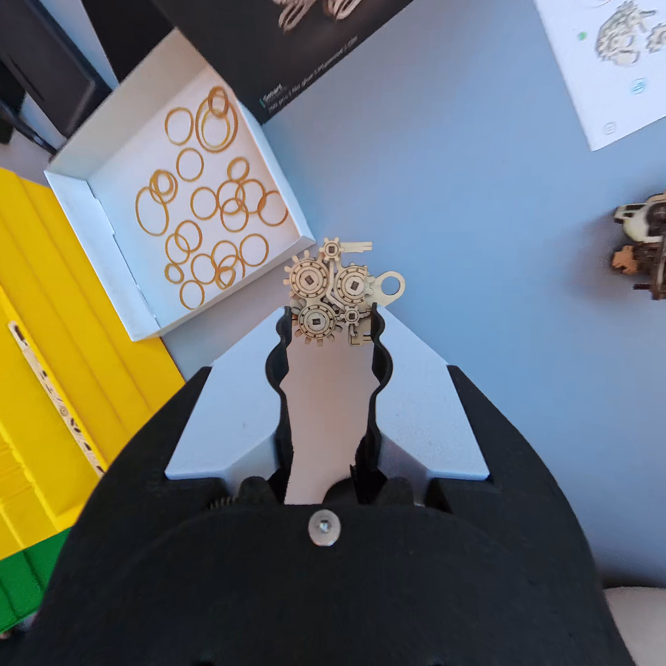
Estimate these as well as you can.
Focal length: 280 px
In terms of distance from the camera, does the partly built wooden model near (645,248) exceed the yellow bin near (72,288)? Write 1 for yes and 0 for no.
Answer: 0
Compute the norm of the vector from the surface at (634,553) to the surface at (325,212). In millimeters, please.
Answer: roughly 346 mm
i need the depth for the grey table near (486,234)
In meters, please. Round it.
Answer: roughly 0.20 m
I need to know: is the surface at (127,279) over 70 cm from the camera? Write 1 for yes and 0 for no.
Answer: 0
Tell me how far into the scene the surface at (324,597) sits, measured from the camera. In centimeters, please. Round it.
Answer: roughly 4 cm
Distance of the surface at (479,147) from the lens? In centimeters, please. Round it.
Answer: roughly 19 cm
